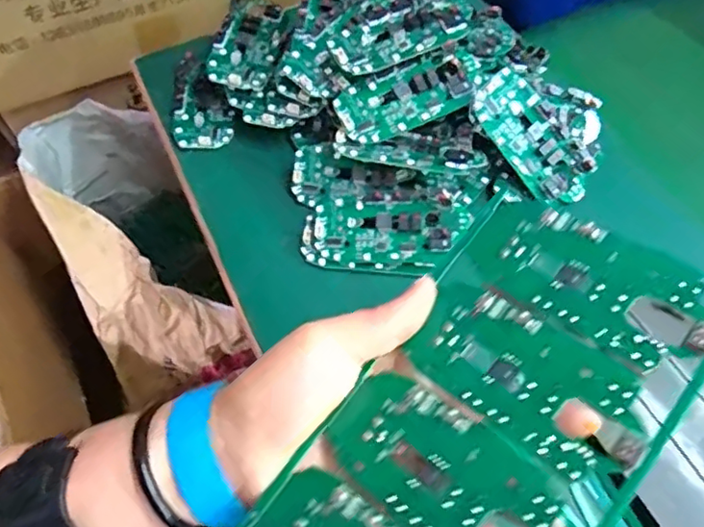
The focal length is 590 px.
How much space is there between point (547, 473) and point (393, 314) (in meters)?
0.081

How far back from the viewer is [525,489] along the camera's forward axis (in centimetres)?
20.5

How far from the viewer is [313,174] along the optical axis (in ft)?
1.313

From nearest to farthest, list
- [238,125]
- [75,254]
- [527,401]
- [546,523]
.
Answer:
[546,523], [527,401], [238,125], [75,254]

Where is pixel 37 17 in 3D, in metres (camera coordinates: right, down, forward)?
(-0.295, -0.231, 0.554)

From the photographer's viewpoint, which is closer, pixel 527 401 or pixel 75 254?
pixel 527 401

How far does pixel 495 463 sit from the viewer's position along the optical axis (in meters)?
0.213

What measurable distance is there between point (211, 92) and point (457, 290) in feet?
0.954

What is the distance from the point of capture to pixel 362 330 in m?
0.238

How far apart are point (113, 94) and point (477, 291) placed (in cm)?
60.6

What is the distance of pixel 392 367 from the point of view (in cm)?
24.6

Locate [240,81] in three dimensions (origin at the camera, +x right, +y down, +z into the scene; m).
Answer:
(-0.079, -0.130, 0.421)

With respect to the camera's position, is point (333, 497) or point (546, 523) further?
point (333, 497)

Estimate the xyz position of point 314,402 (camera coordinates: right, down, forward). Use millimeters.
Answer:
(-15, 55, 235)

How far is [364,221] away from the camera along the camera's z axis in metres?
0.378

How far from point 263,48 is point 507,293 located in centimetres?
29.2

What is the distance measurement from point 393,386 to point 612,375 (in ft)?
0.270

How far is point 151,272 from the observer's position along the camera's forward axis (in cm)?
55.6

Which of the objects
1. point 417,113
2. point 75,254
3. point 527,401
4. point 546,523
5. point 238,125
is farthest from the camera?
point 75,254

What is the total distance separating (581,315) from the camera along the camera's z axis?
22.8 centimetres

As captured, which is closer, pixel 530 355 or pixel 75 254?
pixel 530 355

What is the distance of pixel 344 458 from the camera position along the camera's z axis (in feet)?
0.768

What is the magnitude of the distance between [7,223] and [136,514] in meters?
0.568
